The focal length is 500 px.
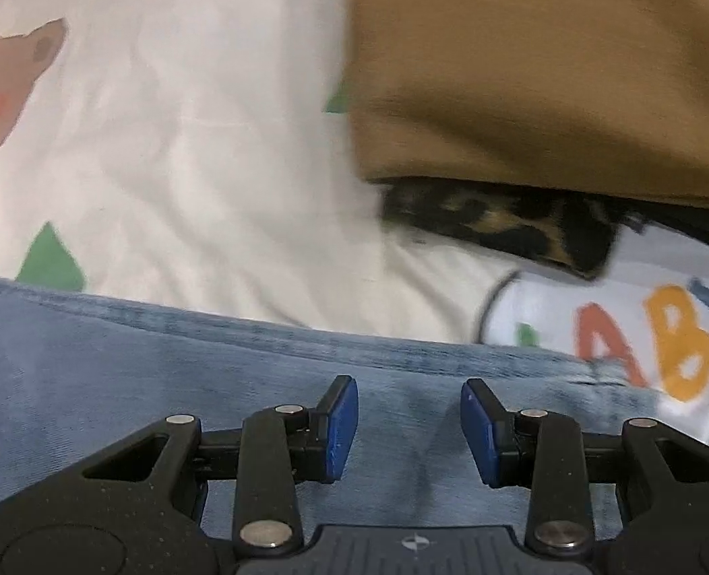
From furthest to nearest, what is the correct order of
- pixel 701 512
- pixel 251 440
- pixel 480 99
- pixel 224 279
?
pixel 224 279
pixel 480 99
pixel 251 440
pixel 701 512

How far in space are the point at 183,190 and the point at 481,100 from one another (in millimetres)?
154

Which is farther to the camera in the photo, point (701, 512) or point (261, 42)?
point (261, 42)

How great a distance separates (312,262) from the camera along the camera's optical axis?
20.4 cm

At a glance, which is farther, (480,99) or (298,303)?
(298,303)

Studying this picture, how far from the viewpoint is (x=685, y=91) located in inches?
4.84

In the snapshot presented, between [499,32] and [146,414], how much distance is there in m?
0.198

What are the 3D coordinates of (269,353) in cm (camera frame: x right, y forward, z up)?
(-3.3, 18.9, -2.6)

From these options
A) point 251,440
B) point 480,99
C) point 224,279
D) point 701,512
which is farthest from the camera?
point 224,279

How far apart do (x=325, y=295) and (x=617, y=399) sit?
120 millimetres

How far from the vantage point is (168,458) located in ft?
0.246

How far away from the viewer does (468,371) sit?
172 mm

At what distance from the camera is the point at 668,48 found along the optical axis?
0.400 feet

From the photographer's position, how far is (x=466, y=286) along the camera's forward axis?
0.187 m

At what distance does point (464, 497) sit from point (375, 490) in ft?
0.104

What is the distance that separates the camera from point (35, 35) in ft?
1.053

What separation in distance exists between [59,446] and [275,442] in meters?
0.175

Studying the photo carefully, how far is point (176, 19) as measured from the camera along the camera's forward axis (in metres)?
0.280

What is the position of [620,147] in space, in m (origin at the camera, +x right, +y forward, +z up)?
(0.082, 0.133, 0.044)

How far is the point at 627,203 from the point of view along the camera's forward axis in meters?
0.173

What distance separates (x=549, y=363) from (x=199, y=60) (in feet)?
0.819

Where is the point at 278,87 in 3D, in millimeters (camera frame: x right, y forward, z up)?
(-42, 240, 104)

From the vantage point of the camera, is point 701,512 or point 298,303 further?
point 298,303
